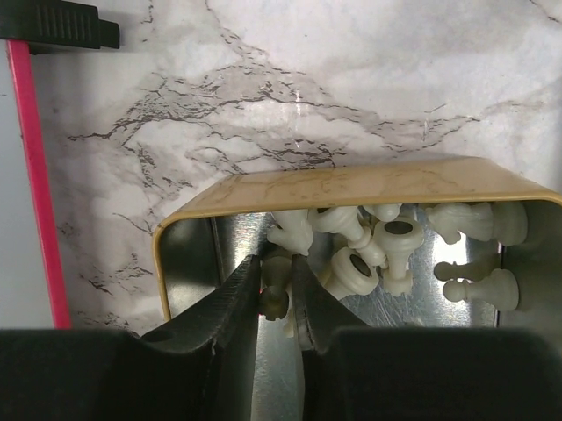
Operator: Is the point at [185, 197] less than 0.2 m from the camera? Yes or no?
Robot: Yes.
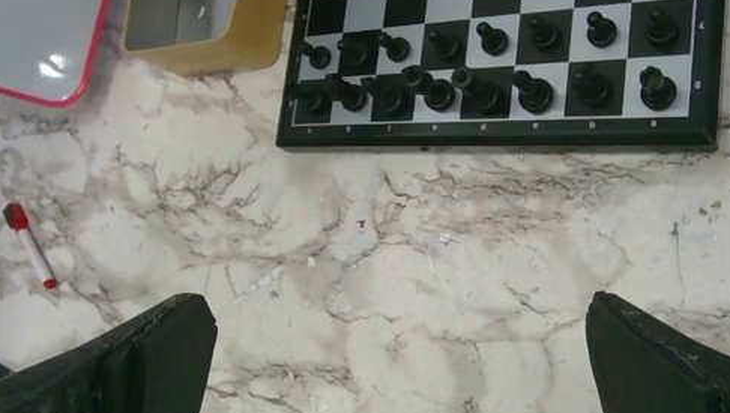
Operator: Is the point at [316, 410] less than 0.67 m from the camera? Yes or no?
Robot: Yes.
